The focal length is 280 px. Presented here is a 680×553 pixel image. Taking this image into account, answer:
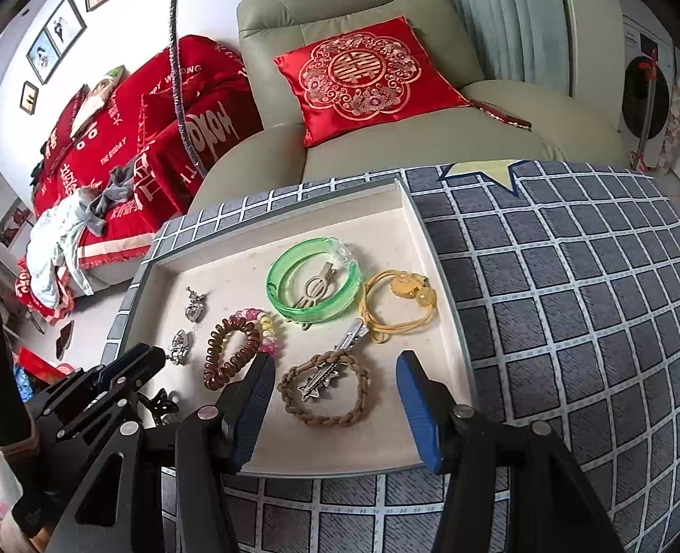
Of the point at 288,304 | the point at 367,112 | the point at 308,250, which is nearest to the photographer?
the point at 288,304

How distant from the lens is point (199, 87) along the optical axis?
875 millimetres

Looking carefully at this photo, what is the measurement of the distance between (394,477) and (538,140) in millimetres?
572

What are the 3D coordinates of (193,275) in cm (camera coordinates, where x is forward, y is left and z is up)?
(28.2, 16.2, 0.2)

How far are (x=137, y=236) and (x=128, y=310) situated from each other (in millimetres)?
732

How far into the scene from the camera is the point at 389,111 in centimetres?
56.6

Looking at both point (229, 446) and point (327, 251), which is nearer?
point (229, 446)

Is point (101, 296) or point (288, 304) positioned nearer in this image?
point (288, 304)

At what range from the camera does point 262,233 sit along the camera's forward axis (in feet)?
0.861

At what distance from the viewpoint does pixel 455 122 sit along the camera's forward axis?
483mm

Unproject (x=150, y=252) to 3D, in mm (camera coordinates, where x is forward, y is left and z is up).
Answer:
(353, 285, 40)

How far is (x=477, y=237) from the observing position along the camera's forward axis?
0.210 metres

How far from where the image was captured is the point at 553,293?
0.532ft

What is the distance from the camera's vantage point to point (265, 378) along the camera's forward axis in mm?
104

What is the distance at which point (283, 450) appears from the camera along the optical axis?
0.502 ft

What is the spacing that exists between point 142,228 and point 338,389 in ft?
3.225

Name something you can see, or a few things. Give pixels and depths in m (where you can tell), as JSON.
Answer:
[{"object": "grey grid-patterned cloth", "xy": [570, 296], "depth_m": 0.155}, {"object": "silver hair clip", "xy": [330, 371], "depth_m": 0.173}, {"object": "brown braided bracelet", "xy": [326, 394]}]

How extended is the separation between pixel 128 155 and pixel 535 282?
1.763 meters
